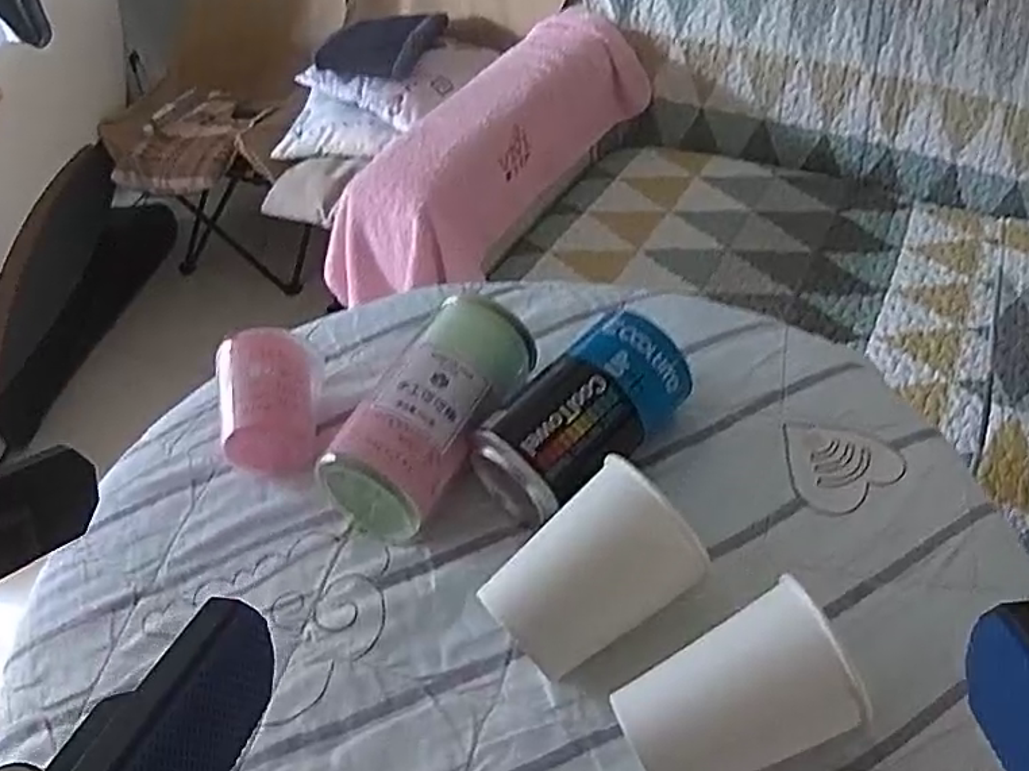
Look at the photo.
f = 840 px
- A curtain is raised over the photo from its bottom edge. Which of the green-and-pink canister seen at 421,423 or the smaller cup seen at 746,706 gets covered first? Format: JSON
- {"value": "the smaller cup"}
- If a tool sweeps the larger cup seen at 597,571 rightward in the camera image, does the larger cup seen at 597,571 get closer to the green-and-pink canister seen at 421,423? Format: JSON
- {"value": "no"}
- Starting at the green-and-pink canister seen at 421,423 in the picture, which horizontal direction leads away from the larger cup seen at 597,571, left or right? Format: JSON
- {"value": "left"}
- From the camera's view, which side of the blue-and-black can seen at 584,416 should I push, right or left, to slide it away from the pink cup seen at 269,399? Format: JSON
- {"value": "left"}
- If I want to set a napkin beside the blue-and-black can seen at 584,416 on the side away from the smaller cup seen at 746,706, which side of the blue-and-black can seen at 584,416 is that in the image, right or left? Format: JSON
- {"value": "left"}
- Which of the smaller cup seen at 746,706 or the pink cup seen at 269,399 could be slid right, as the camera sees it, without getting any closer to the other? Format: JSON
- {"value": "the smaller cup"}
